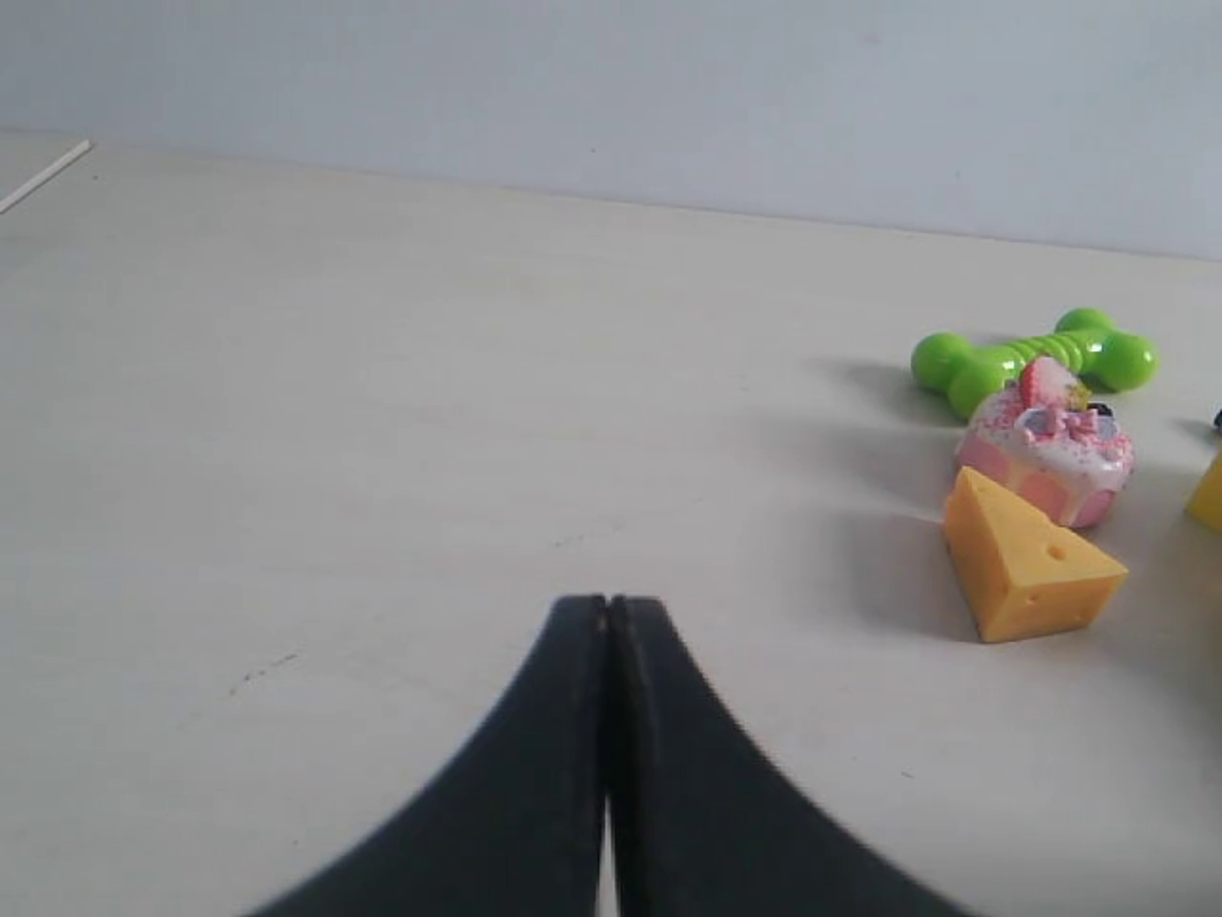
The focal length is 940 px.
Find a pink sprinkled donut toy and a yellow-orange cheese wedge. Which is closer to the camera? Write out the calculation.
Pink sprinkled donut toy: pixel (1045, 446), depth ≈ 38.2 cm
Yellow-orange cheese wedge: pixel (1030, 558), depth ≈ 33.7 cm
Compare the depths: 33.7 < 38.2
Closer: yellow-orange cheese wedge
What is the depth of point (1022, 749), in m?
0.31
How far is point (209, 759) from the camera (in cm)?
29.3
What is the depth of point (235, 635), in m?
0.33
